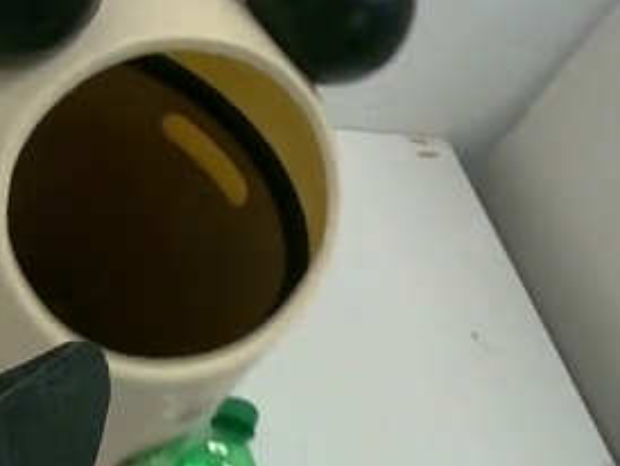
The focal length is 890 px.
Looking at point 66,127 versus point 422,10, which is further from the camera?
point 422,10

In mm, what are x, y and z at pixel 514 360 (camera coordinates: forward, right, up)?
(849, 201, -125)

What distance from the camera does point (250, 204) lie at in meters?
0.460

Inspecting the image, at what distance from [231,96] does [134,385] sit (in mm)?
156

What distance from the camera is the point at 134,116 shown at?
478 millimetres

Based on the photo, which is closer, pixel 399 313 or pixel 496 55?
pixel 399 313

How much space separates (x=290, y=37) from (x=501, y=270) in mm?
615

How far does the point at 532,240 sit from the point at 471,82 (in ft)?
0.647

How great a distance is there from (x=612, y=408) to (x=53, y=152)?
670 mm

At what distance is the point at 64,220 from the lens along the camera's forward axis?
0.494m

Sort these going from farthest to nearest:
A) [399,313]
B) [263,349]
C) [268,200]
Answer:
[399,313] → [268,200] → [263,349]

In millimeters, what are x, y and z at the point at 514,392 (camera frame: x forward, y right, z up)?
(822, 195, -152)

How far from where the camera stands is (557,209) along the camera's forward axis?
3.199 feet

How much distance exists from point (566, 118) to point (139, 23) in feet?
2.410

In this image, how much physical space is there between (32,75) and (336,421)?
1.504 ft

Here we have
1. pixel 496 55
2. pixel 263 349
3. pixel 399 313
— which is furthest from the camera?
pixel 496 55

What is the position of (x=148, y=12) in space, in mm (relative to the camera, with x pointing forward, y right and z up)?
(328, -57, 79)

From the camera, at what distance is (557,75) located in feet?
3.221

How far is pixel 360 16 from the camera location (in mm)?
357

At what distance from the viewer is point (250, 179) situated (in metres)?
0.459

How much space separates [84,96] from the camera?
45.8 centimetres

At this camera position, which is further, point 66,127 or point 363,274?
point 363,274

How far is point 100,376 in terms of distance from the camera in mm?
153
